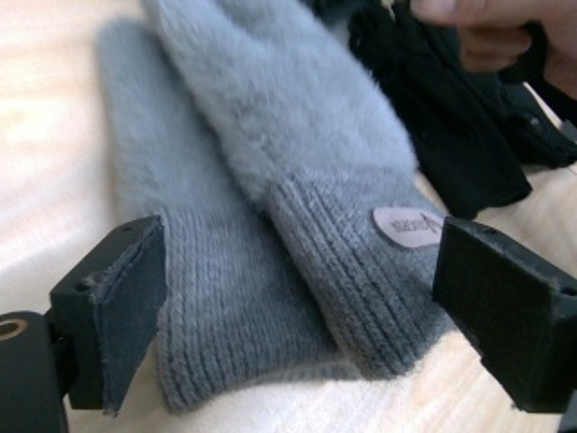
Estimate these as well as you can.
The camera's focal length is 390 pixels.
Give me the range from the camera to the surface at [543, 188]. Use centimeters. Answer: 31.5 cm
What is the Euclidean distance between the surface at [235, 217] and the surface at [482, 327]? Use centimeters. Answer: 9.5 cm
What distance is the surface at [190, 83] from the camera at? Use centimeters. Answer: 16.4 cm
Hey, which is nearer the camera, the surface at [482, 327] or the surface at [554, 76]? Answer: The surface at [482, 327]
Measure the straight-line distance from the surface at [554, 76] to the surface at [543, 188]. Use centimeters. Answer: 11.7 cm
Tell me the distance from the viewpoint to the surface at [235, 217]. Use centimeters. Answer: 15.4 cm
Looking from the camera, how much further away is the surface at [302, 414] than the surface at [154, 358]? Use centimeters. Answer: 3.3 cm
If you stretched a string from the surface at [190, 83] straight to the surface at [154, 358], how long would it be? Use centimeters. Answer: 11.0 cm
